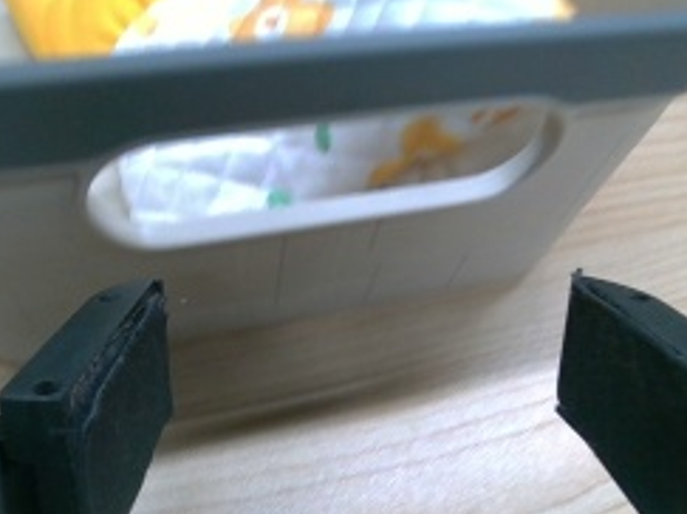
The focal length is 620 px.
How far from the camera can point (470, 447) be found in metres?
0.152

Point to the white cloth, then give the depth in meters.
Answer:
(269, 179), 0.154 meters

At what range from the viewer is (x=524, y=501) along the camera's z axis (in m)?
0.146

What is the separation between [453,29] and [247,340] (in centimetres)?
9.6

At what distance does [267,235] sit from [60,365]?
0.057 metres

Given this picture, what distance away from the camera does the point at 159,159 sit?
15.7cm

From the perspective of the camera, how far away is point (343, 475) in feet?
0.468

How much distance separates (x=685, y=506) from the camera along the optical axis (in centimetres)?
7.5

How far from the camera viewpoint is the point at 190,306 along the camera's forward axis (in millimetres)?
141

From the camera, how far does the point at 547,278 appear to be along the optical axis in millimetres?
188

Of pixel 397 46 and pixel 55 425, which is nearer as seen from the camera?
pixel 55 425

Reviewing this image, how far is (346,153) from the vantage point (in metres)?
0.146

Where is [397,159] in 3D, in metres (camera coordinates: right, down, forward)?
(0.012, -0.023, 0.146)

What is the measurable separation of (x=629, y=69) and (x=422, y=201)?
1.67 inches

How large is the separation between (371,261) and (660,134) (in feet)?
0.503

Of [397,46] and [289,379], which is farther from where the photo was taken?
[289,379]

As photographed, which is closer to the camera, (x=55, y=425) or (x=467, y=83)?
(x=55, y=425)

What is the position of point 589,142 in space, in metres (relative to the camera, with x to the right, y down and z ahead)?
(0.049, -0.023, 0.127)
